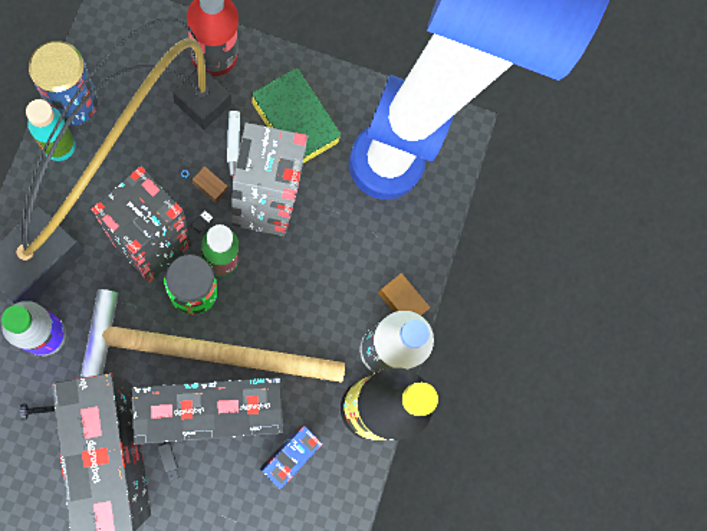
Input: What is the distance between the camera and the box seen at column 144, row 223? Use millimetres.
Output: 911 millimetres.
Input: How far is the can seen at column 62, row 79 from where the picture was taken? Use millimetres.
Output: 990 millimetres or so.
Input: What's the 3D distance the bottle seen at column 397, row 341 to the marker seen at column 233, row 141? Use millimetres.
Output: About 365 millimetres.
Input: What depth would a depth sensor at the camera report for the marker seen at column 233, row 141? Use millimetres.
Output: Roughly 1116 millimetres from the viewpoint.
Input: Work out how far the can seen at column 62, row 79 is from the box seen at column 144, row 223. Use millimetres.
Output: Close to 228 millimetres.
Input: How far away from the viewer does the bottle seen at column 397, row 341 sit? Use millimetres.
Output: About 948 millimetres.
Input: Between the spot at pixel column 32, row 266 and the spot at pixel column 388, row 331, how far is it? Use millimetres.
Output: Just about 437 millimetres.
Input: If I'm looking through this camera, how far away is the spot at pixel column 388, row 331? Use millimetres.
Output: I'd estimate 962 millimetres.
